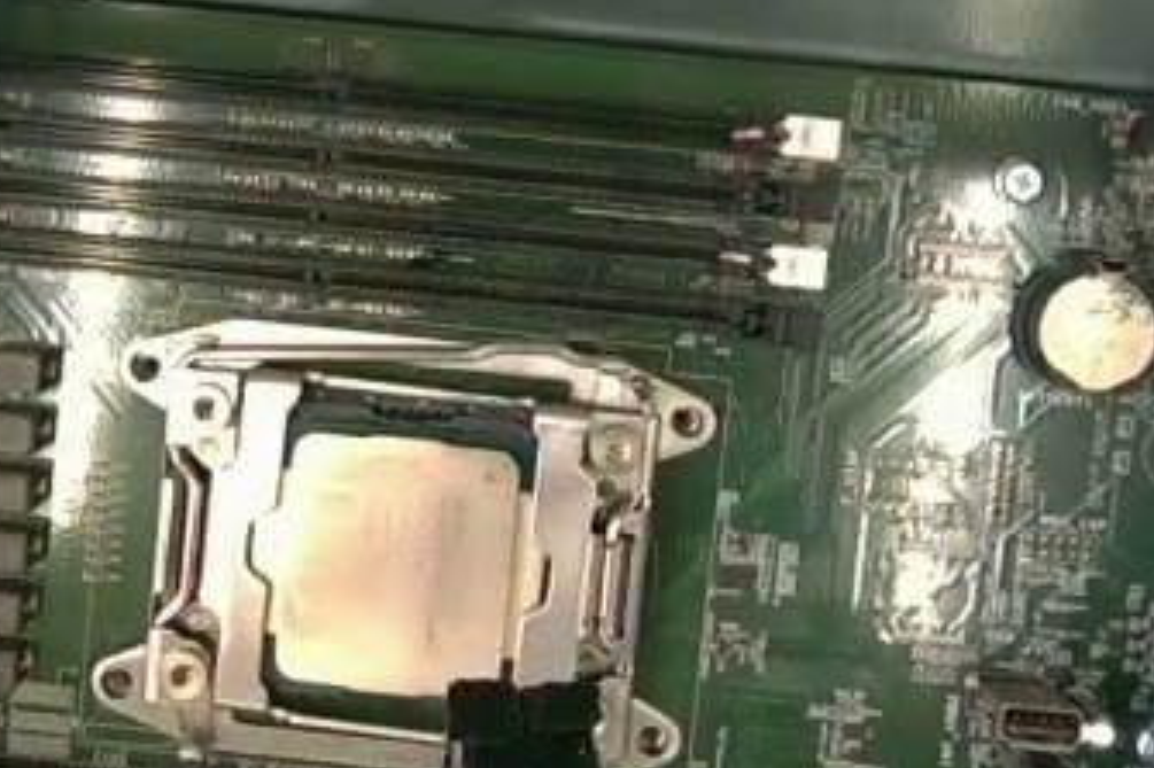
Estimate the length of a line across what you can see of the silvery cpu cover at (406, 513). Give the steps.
True size ≈ 7.5 cm
Endpoints: (387, 765), (421, 336)
Size in pixels = √((421 − 387)² + (765 − 336)²) = 430 px
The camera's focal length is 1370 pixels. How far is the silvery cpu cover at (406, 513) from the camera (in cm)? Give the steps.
Distance from the camera = focal length × true size / size in pixels = 1370 × 7.5 / 430 = 23.9 cm
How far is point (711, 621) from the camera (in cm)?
23.6
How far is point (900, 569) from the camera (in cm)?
23.5
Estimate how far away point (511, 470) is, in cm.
22.8
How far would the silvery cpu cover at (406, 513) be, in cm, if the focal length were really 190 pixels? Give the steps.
Distance from the camera = focal length × true size / size in pixels = 190 × 7.5 / 430 = 3.3 cm
